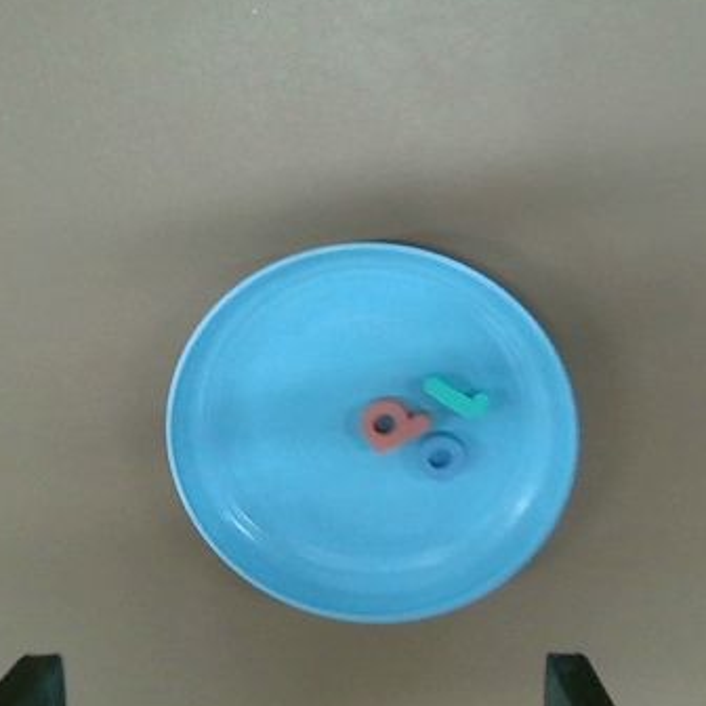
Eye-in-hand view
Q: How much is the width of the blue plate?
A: Approximately 19.6 centimeters.
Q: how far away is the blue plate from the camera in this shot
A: Approximately 42.4 centimeters.
